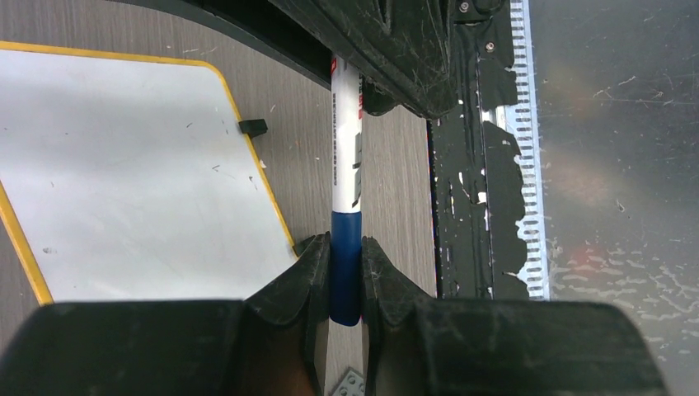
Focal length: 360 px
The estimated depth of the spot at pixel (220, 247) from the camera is 315 millimeters.
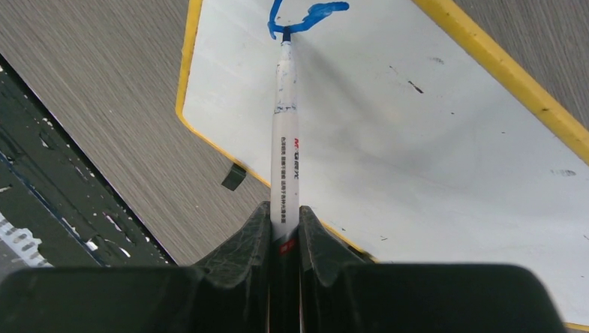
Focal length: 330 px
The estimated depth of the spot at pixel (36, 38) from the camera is 267 millimeters.
